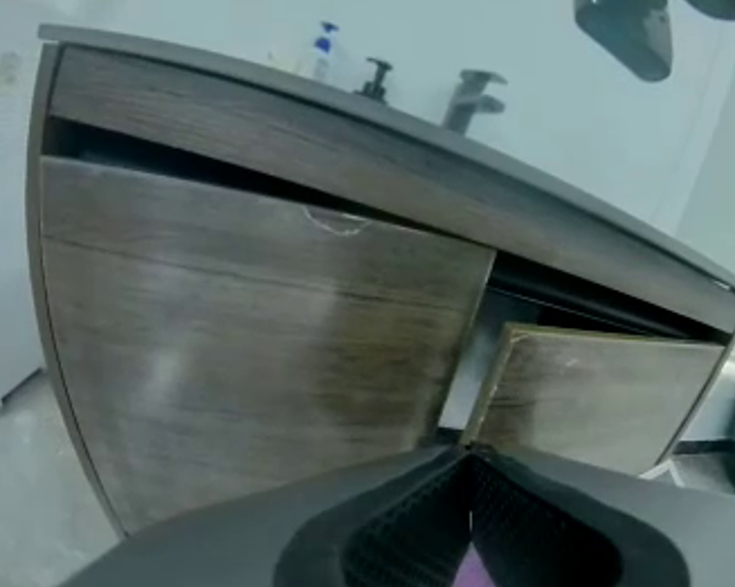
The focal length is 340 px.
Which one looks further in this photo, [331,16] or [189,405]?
[331,16]

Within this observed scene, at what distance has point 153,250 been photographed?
0.250m

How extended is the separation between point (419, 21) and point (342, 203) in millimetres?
577

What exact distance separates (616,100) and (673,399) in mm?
685

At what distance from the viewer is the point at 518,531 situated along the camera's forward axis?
76 millimetres

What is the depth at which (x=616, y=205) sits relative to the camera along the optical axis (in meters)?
0.673

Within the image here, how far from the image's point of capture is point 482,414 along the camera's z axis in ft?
0.860

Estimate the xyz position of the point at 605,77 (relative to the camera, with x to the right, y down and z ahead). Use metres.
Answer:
(0.518, -0.502, 0.560)

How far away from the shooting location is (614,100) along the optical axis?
0.578m

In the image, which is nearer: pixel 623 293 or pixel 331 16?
pixel 623 293

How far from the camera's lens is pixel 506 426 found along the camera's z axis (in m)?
0.269

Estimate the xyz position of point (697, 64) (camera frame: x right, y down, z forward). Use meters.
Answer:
(0.828, -0.617, 0.505)

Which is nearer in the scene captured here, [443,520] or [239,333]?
[443,520]

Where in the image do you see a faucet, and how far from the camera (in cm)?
(475, 100), 50.8 cm

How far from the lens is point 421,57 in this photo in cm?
58.5

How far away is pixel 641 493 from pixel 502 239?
0.688 feet

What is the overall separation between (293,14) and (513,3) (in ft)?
1.478

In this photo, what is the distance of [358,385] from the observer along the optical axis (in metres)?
0.299
